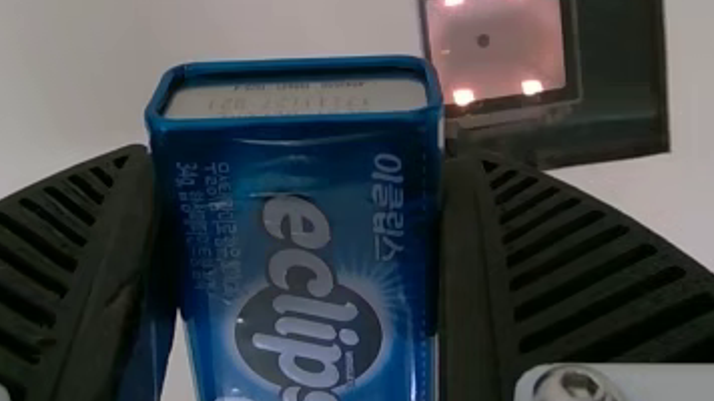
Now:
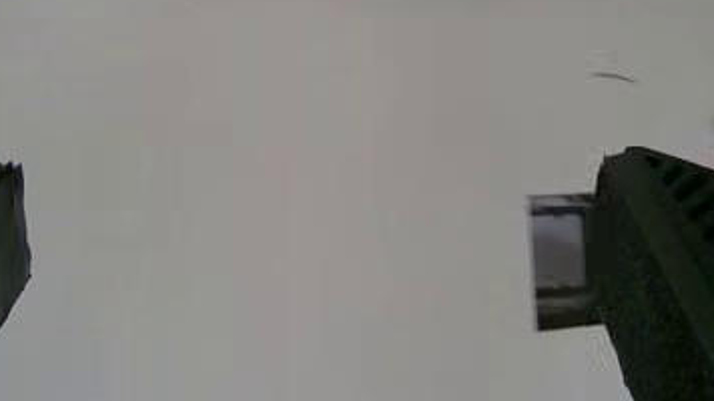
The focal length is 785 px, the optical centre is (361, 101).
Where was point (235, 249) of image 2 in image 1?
out of view
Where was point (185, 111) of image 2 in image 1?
out of view
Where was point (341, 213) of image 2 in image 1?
[89, 36]
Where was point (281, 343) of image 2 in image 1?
hidden
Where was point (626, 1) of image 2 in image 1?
out of view
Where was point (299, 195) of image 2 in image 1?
[13, 13]
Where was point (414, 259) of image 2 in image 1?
hidden
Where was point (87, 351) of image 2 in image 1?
out of view
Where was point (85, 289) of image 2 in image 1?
out of view
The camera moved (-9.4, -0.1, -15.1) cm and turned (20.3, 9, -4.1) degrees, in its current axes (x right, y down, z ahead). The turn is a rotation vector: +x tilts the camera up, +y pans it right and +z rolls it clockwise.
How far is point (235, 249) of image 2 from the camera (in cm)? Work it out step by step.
Same point in image 1: out of view, so can't triangulate
Estimated depth ~ 32.1 cm
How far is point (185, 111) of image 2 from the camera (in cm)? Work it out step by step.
Same point in image 1: out of view, so can't triangulate
Estimated depth ~ 32.6 cm
